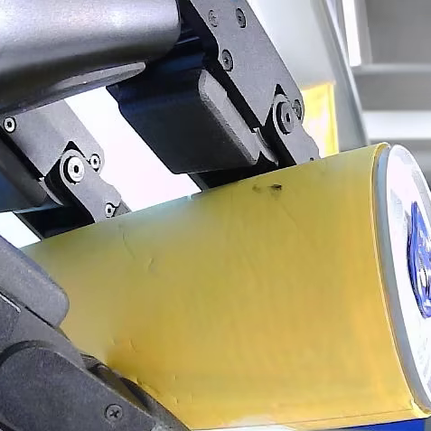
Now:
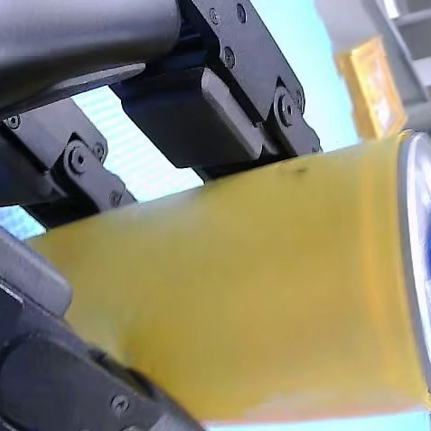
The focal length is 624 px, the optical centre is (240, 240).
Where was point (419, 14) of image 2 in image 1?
[378, 67]
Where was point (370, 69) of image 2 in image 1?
[316, 112]
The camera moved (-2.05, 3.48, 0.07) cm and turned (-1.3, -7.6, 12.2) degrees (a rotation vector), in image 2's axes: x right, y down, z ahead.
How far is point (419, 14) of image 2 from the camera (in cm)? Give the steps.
Same point in image 1: (378, 67)
Lens distortion: too large to triangulate
Depth ≈ 227.8 cm
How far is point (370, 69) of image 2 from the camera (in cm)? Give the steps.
Same point in image 1: (316, 112)
Lens distortion: too large to triangulate
Depth ≈ 171.8 cm
